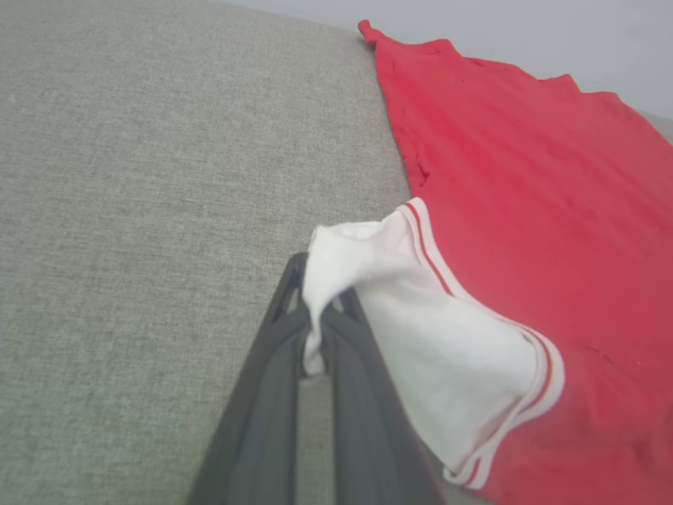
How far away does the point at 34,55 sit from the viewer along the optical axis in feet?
0.767

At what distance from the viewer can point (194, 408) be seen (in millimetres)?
144

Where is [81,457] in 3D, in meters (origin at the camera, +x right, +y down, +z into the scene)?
(-0.087, 0.071, 0.127)

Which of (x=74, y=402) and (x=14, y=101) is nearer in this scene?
(x=74, y=402)

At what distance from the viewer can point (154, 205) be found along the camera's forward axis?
7.23 inches

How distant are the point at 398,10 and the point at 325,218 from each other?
0.491 metres

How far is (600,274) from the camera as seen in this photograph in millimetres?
239

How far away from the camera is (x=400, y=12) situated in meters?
0.545

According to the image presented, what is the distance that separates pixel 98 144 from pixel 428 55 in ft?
1.083

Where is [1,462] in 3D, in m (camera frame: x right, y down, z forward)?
(-0.111, 0.070, 0.119)

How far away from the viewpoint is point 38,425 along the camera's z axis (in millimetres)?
128

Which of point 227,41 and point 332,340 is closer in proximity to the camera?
point 332,340

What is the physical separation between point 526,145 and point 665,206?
0.124m

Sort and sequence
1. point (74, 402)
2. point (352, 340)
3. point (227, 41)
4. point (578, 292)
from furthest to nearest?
point (227, 41), point (578, 292), point (74, 402), point (352, 340)

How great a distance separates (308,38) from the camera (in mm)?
355

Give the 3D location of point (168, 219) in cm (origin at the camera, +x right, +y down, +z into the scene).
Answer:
(-8.2, -1.6, 18.1)

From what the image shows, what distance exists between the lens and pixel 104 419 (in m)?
0.135

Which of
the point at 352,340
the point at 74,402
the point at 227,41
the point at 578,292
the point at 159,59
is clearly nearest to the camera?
the point at 352,340

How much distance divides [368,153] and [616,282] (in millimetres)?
178

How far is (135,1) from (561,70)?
65.2 cm

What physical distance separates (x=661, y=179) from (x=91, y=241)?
0.438m

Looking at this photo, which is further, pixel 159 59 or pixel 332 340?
pixel 159 59

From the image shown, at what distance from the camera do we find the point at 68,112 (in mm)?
207
